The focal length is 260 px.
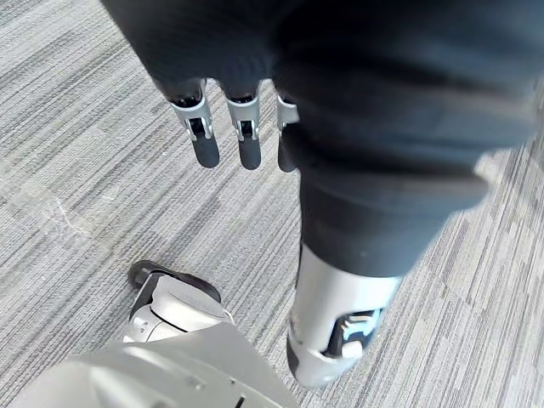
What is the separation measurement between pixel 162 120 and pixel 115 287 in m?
0.364

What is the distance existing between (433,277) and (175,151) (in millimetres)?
834

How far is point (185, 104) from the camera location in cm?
12.8

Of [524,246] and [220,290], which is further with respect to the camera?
[524,246]

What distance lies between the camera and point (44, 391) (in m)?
0.151

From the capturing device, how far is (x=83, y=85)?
1.723 feet

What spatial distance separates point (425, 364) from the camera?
75.5cm

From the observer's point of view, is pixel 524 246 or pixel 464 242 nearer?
pixel 464 242

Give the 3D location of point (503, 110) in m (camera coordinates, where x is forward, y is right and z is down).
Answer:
(0.081, 0.071, -0.032)

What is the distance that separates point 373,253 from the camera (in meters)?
0.123

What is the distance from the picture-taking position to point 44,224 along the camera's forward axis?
46.8 cm

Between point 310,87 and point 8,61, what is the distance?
72.4cm

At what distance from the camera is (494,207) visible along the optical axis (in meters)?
1.004

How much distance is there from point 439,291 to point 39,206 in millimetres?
1049

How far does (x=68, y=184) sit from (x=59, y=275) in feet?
0.557

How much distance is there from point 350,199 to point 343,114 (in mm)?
45

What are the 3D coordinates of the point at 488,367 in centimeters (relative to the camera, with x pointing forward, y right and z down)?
(86.7, 70.5, 52.8)

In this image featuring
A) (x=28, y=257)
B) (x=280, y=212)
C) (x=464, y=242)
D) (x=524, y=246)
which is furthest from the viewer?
(x=524, y=246)

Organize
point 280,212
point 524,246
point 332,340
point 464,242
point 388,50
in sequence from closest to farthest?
point 388,50
point 332,340
point 280,212
point 464,242
point 524,246

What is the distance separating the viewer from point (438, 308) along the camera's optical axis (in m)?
0.809

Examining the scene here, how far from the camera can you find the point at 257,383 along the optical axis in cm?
20.5

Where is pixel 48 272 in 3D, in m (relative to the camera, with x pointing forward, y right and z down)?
(0.461, -0.419, 0.109)

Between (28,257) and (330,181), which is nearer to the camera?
(330,181)
